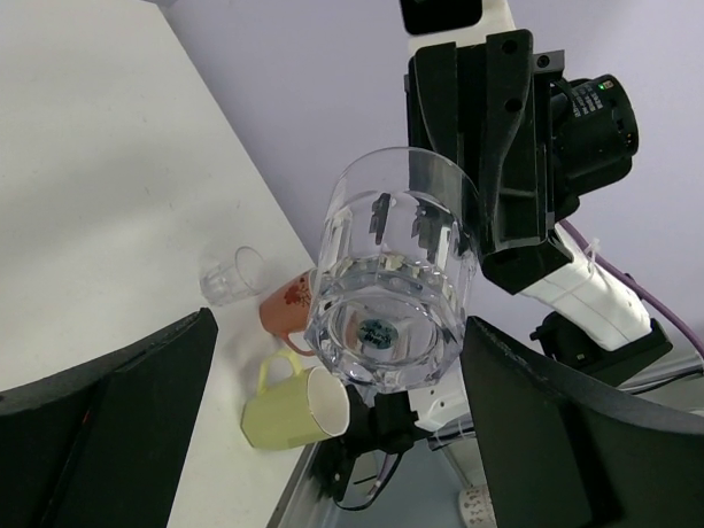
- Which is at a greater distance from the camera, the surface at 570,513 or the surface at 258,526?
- The surface at 258,526
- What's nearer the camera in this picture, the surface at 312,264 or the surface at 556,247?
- The surface at 556,247
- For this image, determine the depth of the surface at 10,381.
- 0.350 m
